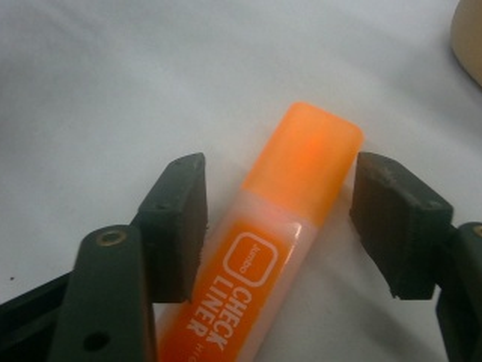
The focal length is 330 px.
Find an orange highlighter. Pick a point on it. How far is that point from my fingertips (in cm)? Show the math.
Where the fingertips would meet: pixel (283, 200), depth ≈ 11.2 cm
Orange highlighter: pixel (214, 328), depth ≈ 7.8 cm
Ahead = object depth − fingertip depth = 7.8 − 11.2 = -3.4 cm
Right of the fingertips ≈ -1.9 cm
Down from the fingertips ≈ 2.9 cm
Straight-line distance = √(ahead² + right² + down²) = √((-3.4)² + (-1.9)² + 2.9²) = 4.9 cm
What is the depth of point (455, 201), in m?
0.107
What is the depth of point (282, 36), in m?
0.143
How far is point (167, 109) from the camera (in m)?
0.127
